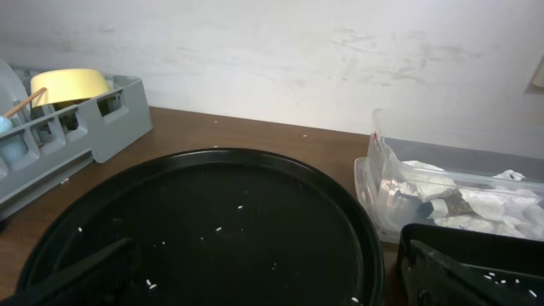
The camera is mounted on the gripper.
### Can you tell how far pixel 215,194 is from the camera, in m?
0.387 m.

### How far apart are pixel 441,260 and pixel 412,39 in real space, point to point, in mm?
Best guess: 541 mm.

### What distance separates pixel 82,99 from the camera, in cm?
43.4 cm.

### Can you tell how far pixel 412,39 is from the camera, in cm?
About 50.8 cm.

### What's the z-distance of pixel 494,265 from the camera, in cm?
It's roughly 29.6 cm from the lens.

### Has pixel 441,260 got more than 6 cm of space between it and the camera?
Yep

